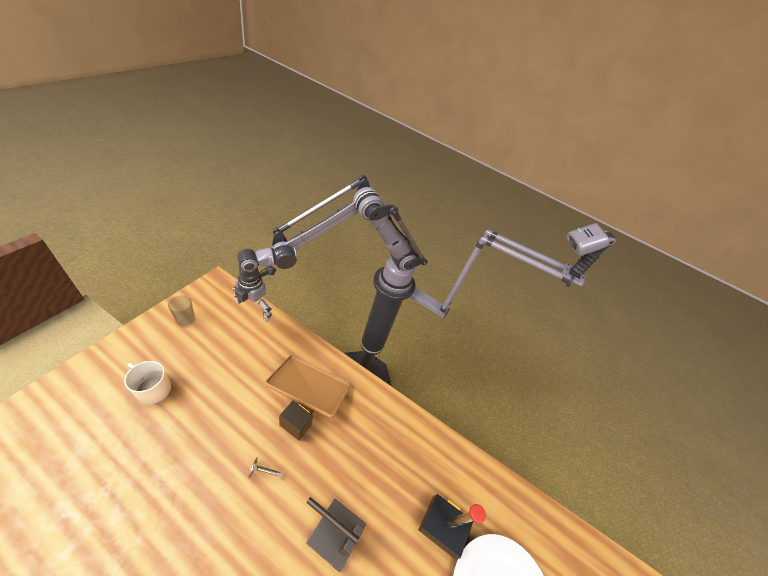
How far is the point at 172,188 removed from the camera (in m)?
2.736

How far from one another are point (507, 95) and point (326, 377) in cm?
385.5

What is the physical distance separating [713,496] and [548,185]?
3183 mm

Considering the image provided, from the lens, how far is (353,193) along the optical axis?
3.233 metres

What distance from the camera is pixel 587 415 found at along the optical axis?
7.163 feet

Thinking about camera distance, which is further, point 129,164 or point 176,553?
point 129,164

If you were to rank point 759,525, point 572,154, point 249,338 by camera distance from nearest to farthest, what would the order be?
1. point 249,338
2. point 759,525
3. point 572,154

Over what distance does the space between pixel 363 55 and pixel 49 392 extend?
4.705 m

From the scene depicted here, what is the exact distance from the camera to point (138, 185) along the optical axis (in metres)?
2.674

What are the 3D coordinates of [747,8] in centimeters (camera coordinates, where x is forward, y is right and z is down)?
(258.3, 277.2, -213.1)

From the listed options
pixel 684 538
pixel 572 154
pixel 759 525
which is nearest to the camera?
pixel 684 538

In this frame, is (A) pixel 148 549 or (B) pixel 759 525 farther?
(B) pixel 759 525

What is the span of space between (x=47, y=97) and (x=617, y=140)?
18.211 ft

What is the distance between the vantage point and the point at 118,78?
369.2cm

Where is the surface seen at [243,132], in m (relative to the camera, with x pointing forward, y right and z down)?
(3.522, -1.461, -1.617)

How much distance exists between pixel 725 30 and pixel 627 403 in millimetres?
3053

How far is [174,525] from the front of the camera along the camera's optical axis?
84.5 centimetres

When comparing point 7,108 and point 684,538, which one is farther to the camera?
point 7,108

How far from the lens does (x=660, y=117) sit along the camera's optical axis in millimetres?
3183

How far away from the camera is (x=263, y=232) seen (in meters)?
2.632

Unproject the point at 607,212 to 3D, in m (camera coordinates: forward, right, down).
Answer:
(3.868, 2.552, -0.862)

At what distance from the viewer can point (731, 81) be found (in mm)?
2831

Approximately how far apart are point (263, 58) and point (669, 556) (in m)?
6.590
